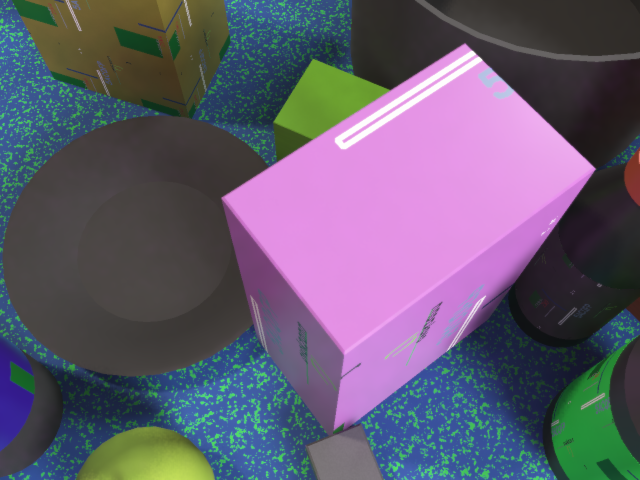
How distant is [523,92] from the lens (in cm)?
32.9

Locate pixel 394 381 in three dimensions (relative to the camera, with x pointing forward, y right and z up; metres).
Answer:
(0.326, 0.034, -0.065)

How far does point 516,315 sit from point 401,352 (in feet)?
0.402

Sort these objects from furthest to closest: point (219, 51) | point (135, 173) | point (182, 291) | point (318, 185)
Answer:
point (219, 51) → point (135, 173) → point (182, 291) → point (318, 185)

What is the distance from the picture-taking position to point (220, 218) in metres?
0.395

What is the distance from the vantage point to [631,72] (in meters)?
0.314

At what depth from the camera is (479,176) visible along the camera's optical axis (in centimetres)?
22.9

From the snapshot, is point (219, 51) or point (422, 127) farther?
point (219, 51)

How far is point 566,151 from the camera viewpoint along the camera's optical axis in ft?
0.766

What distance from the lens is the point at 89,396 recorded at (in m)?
0.358

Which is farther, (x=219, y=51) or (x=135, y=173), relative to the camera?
(x=219, y=51)

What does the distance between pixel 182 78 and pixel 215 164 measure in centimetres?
5.0

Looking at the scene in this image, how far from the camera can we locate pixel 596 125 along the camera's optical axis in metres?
0.355

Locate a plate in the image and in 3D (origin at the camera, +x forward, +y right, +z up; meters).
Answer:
(132, 247), at (0.387, -0.102, -0.004)

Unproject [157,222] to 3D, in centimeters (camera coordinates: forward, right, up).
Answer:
(39.3, -9.0, 1.0)

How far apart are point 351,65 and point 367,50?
5.3cm

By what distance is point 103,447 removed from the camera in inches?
11.91

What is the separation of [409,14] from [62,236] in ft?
0.707
